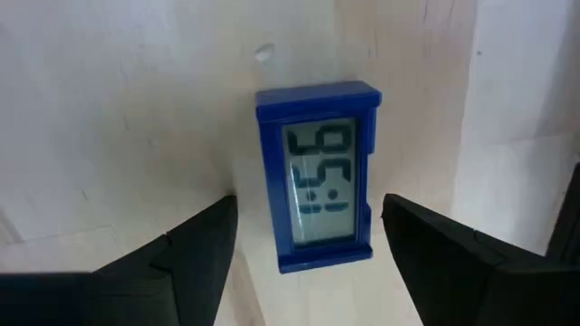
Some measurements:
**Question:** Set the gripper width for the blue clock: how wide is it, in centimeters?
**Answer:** 3.3

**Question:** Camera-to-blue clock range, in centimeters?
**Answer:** 8.6

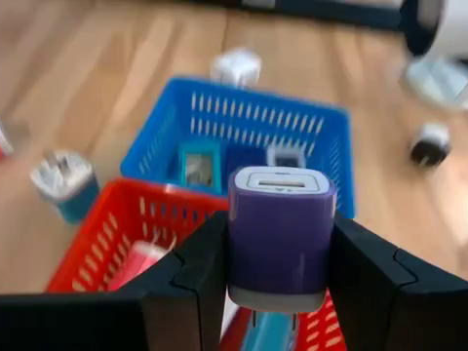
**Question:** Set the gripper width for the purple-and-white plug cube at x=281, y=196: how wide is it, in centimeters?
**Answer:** 2.7

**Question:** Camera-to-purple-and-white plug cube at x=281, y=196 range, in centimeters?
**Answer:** 8.3

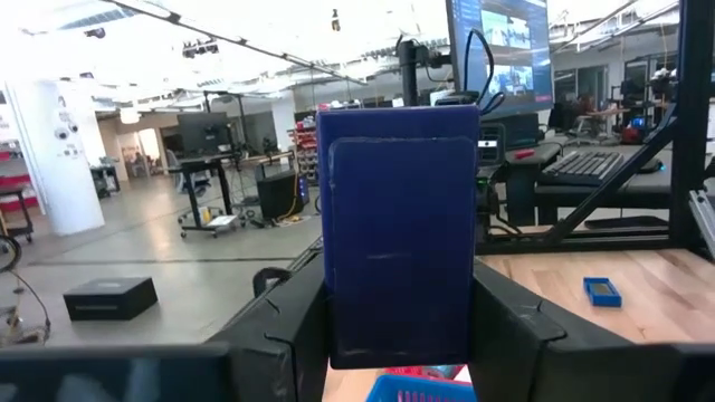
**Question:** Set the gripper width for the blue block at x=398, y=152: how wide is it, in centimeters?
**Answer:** 3.4

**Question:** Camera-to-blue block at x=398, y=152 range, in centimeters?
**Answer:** 7.9

